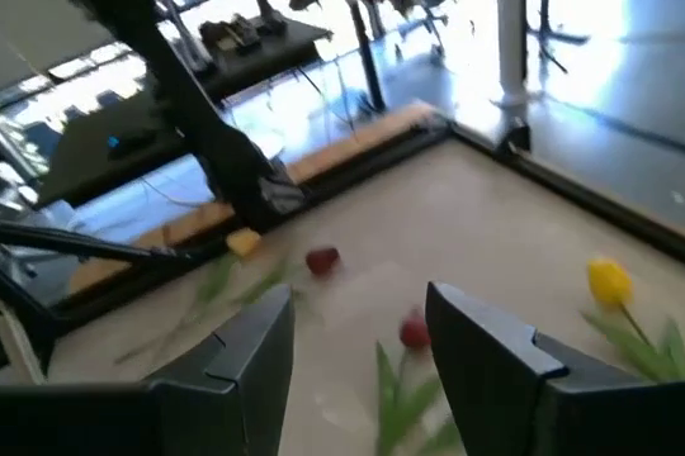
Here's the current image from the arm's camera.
[INFO] Wrist camera up/down from the tool axis toward the tulip stem at (624, 312): down
[INFO] Wrist camera up/down from the tool axis toward the leaf at (672, 347): down
[INFO] the leaf at (672, 347) left or right of hand: right
[INFO] end effector approach distance the leaf at (672, 347): 20.1 cm
[INFO] the tulip stem at (624, 312) horizontal side vs hand: right
[INFO] forward reach from fingertips to the tulip stem at (624, 312): 24.5 cm
